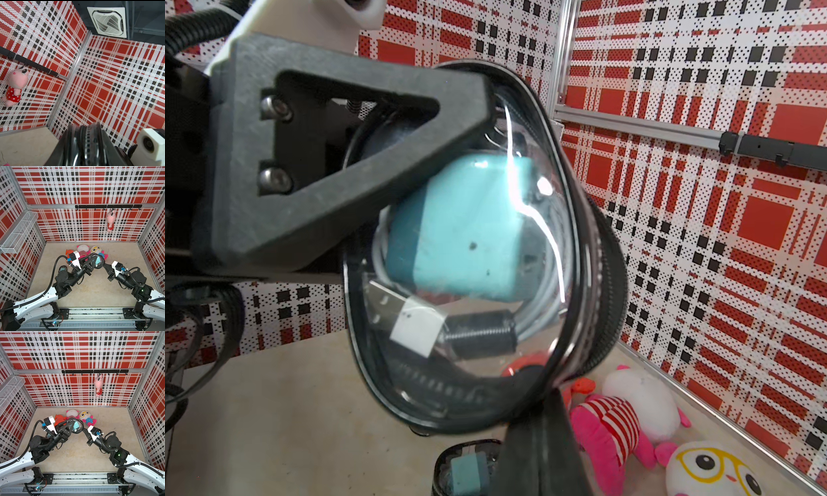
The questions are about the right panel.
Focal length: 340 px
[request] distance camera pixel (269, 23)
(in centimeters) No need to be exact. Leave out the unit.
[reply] 14
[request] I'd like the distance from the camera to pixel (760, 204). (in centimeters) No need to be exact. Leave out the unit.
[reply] 51
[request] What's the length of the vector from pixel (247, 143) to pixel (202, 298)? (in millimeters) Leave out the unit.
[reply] 84
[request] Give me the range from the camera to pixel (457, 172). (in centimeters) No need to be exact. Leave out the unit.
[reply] 10
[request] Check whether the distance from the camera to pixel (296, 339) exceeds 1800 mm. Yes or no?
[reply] no
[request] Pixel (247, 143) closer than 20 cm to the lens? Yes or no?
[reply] yes
